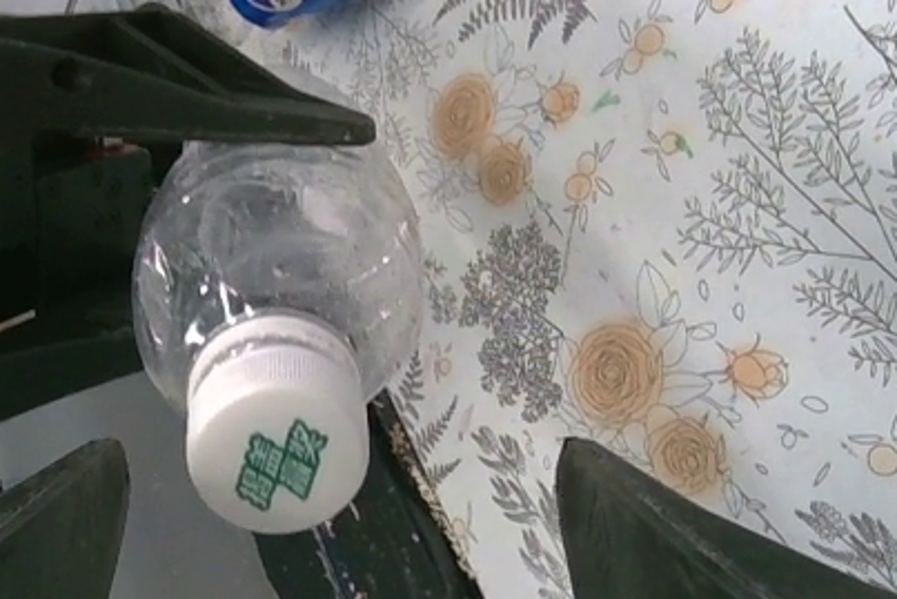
Tell me the width of the white cap @ 277,428 in the real world. Roughly is fine.
Approximately 29 mm.
